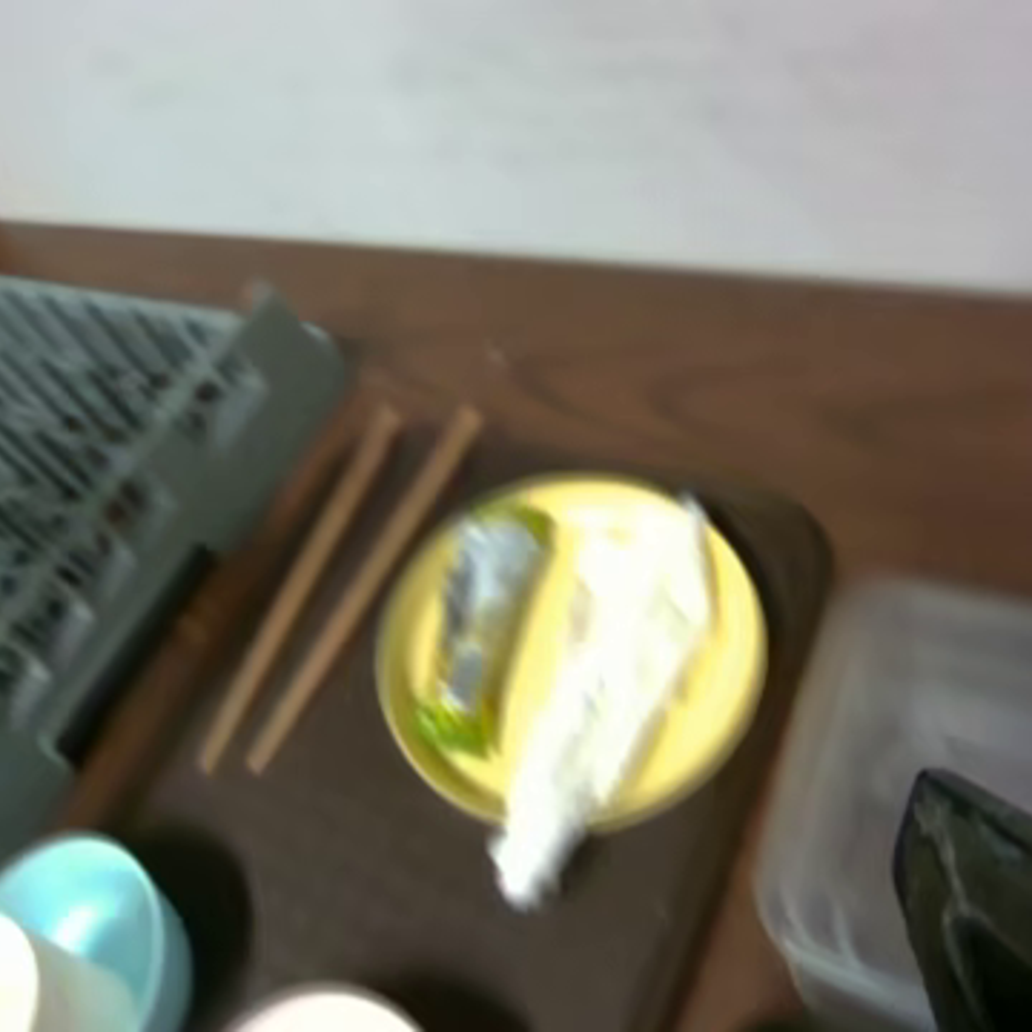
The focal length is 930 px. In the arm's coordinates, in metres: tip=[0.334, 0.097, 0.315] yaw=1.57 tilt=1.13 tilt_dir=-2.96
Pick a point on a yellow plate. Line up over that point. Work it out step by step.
Yellow plate: pixel (712, 706)
Spot straight below the gripper: below the picture
Error right in the picture: about 0.015 m
Error up in the picture: about 0.159 m
Picture right, in the arm's axes = (cos(yaw), sin(yaw)) = (cos(1.57), sin(1.57)) = (0.001, 1.000)
Picture up, in the arm's axes = (-sin(yaw), cos(yaw)) = (-1.000, 0.001)
Move = error right * picture right + error up * picture up = 0.015 * (0.001, 1.000) + 0.159 * (-1.000, 0.001) = (-0.159, 0.015) m
New position = tip + move = (0.334, 0.097) + (-0.159, 0.015) = (0.175, 0.112) m
Distance to move = sqrt((-0.159)^2 + 0.015^2) = 0.160 m
Already lined up (within 0.02 m)? 0.160 >= 0.02, so no
